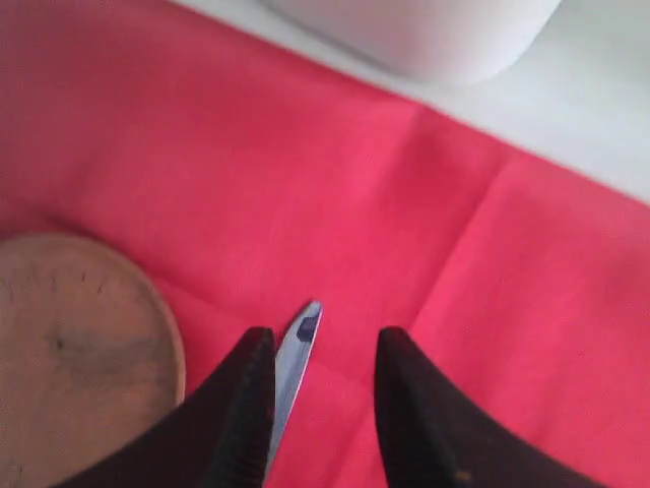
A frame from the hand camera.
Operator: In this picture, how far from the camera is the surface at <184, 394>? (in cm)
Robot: Approx. 23.8 centimeters.
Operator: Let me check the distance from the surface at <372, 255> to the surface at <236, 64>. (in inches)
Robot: Approx. 4.9 inches.
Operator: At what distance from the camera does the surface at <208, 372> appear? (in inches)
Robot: Approx. 9.8 inches.
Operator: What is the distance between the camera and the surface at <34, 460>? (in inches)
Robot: Approx. 9.9 inches.
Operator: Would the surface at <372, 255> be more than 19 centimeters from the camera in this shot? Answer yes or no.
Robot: Yes.
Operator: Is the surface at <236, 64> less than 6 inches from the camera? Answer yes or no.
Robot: No.
